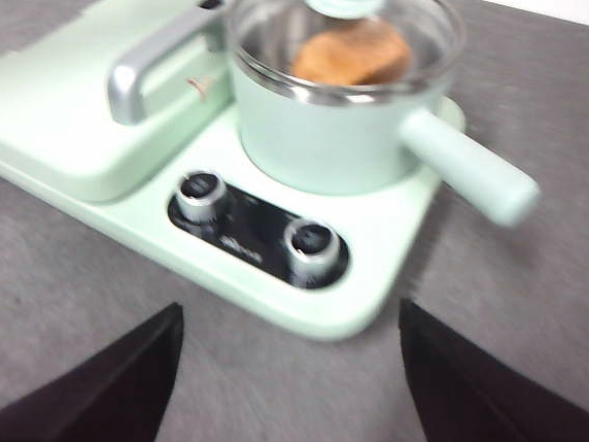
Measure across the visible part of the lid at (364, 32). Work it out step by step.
True size ≈ 15.7 cm
Edge pixels: (228, 32), (463, 32)
Size in the image = 463 − 228 = 235 px
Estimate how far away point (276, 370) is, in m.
0.307
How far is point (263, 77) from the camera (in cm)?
28.6
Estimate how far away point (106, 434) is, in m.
0.082
